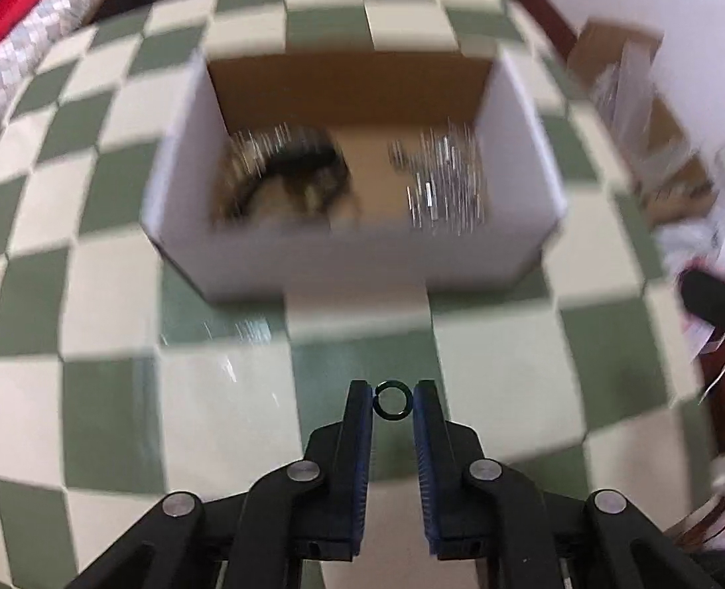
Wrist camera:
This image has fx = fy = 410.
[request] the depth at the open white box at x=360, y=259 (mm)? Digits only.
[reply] 182
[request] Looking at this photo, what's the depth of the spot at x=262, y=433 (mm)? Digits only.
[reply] 192
